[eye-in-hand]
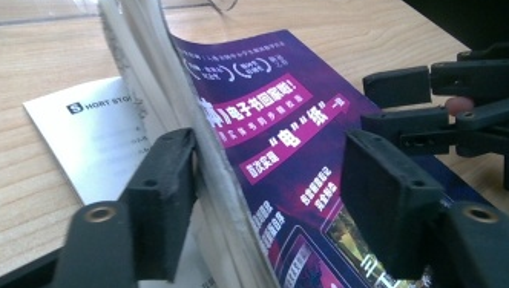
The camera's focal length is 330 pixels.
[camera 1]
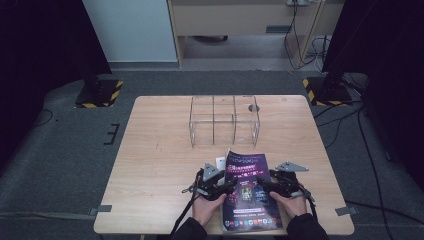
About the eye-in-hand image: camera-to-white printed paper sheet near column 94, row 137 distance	15 cm
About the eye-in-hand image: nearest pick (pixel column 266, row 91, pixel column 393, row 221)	pixel column 393, row 221
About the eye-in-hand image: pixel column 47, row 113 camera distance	15 cm
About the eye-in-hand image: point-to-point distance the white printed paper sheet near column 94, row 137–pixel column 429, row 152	16 cm
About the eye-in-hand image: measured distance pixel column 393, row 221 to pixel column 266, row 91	13 cm
